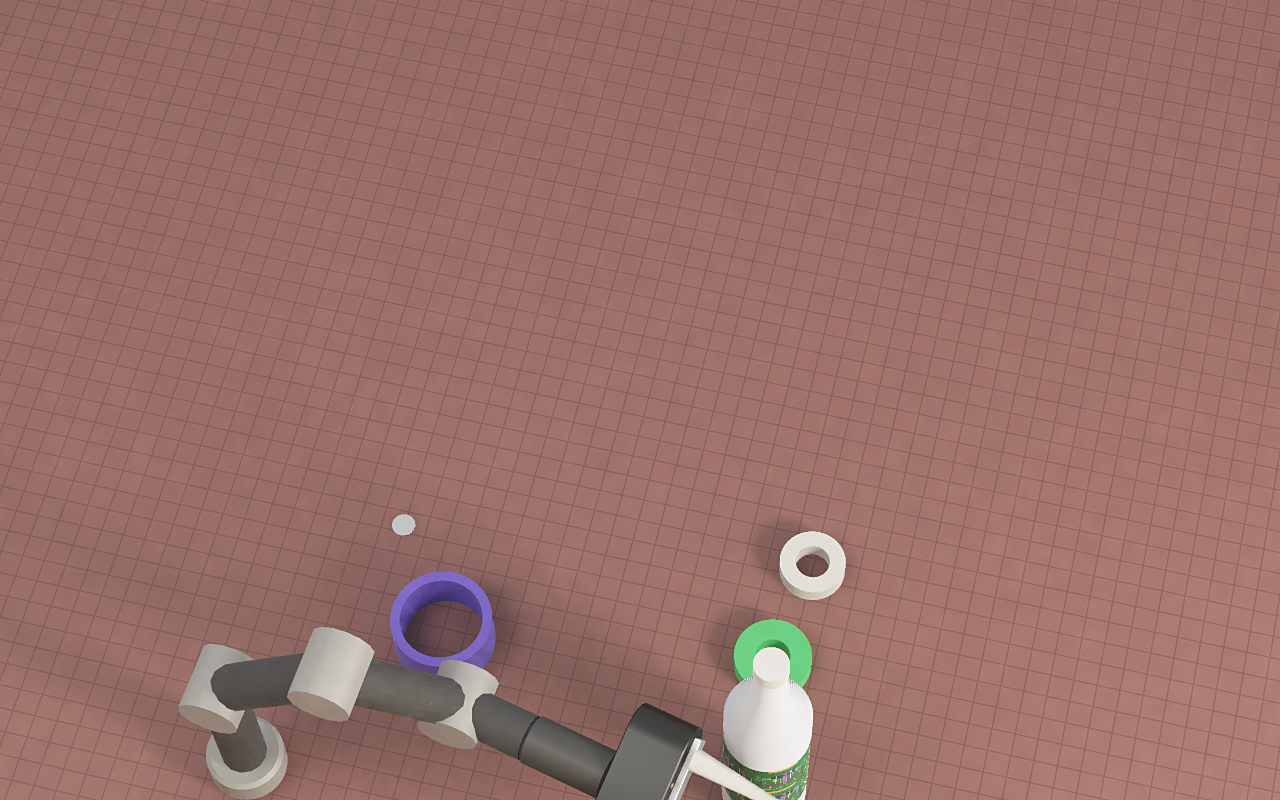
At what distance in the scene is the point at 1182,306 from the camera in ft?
9.46

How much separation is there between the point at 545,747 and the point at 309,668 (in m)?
0.23

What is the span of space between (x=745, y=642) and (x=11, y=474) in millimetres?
722

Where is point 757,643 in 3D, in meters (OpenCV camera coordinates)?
(0.108, 0.223, 2.709)

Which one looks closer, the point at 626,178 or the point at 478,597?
the point at 478,597

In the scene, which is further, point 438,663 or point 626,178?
point 626,178

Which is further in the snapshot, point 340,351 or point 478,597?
point 340,351

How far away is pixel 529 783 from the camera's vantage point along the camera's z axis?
8.763ft

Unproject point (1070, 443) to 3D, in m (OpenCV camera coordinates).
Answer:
(0.411, 0.042, 2.817)

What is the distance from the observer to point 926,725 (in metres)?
2.69

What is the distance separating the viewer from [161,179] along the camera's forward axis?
2967 mm

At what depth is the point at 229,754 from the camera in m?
2.60

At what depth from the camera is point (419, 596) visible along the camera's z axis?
2.73 meters

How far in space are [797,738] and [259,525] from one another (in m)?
0.61

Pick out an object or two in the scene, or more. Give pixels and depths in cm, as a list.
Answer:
- bottle (768,729): 246.0 cm

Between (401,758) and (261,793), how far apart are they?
0.13 m

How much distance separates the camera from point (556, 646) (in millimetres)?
2731

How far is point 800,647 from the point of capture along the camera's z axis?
8.878ft
